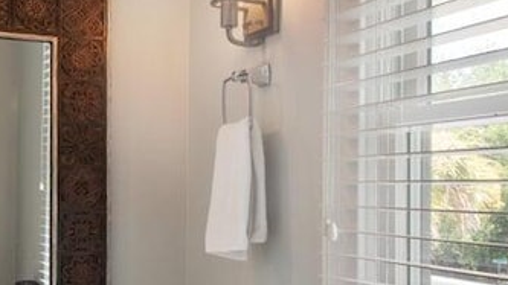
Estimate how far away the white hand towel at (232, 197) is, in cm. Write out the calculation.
Endpoints: (249, 117), (233, 259)
True span ≈ 34.7 cm
Apparent span = √((249 - 233)² + (259 - 117)²) = 143 px
Focal length ≈ 710 px
Distance from the camera = focal length · true span / apparent span = 710 · 34.7 / 143 = 172.3 cm
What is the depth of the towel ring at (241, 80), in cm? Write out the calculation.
Endpoints: (246, 69), (223, 124)
True span ≈ 15.7 cm
Apparent span = √((246 - 223)² + (124 - 69)²) = 60 px
Distance from the camera = focal length · true span / apparent span = 710 · 15.7 / 60 = 185.8 cm
